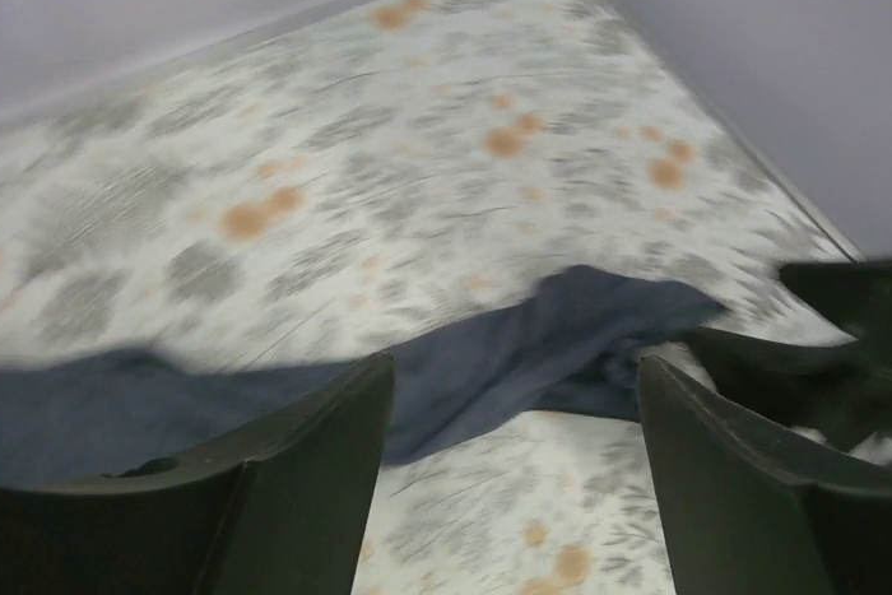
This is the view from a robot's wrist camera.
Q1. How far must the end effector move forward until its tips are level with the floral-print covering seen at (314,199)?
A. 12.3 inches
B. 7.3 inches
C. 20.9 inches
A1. A. 12.3 inches

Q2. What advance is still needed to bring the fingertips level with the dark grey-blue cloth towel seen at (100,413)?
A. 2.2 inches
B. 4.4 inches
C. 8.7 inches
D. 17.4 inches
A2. B. 4.4 inches

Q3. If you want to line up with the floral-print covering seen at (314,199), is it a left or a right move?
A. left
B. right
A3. A. left

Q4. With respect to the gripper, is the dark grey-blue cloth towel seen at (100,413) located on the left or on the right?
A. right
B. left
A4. B. left

